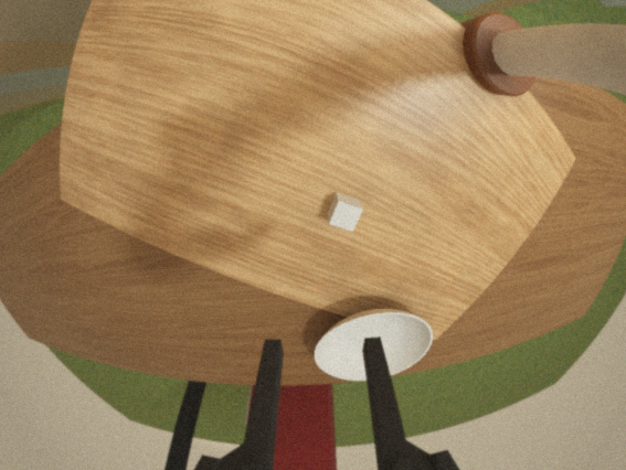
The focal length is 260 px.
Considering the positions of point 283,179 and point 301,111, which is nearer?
point 301,111

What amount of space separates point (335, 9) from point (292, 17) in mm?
38

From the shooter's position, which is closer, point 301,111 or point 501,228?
point 301,111

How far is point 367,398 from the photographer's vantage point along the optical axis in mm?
2069

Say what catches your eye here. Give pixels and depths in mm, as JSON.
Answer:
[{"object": "block", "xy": [345, 212], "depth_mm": 233}, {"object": "bowl", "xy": [393, 331], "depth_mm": 353}]

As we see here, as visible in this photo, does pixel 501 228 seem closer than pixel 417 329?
Yes

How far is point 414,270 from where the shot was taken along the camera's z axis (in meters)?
0.300

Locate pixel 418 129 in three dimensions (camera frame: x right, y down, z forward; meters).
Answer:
(0.100, -0.101, 0.216)

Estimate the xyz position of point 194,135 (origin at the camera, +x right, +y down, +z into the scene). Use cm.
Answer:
(-11.5, -9.8, 21.9)

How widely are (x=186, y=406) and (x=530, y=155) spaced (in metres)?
2.395

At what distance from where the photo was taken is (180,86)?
0.193m

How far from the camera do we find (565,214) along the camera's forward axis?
0.830 feet

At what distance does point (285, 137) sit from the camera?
8.77 inches

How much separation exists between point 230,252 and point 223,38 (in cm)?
22.8

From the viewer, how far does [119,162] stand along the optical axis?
22.7cm

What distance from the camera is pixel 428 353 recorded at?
39.8 centimetres

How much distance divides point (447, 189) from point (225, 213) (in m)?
0.239

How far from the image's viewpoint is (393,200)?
25.3 cm
